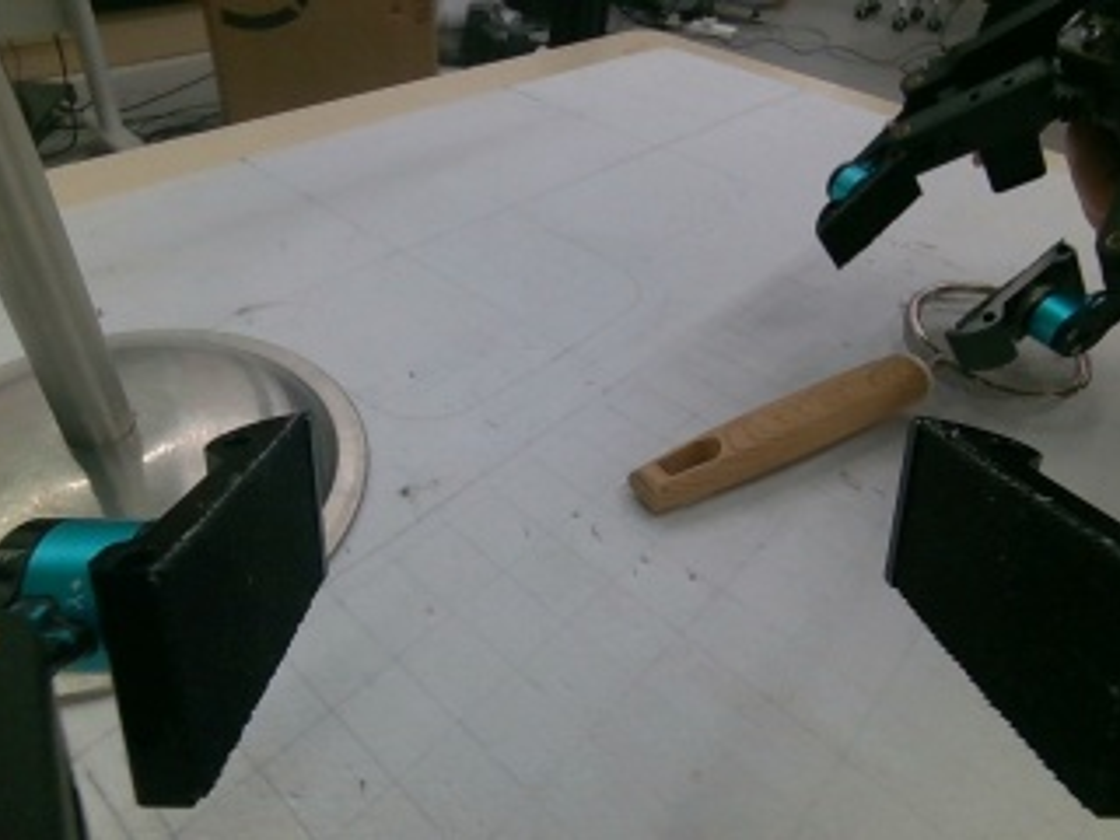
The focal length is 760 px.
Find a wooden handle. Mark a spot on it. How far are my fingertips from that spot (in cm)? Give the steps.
Where the fingertips would meet: at (597, 470), depth: about 11.4 cm
Wooden handle: at (813, 418), depth: about 25.0 cm
Forward = object depth - fingertip depth = 25.0 - 11.4 = 13.6 cm
Right of the fingertips: about 8.3 cm
Down from the fingertips: about -0.8 cm
Straight-line distance = sqrt(forward^2 + right^2 + down^2) = sqrt(13.6^2 + 8.3^2 + (-0.8)^2) = 16.0 cm
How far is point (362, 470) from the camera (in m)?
0.240
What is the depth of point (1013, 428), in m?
0.285
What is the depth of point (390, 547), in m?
0.220
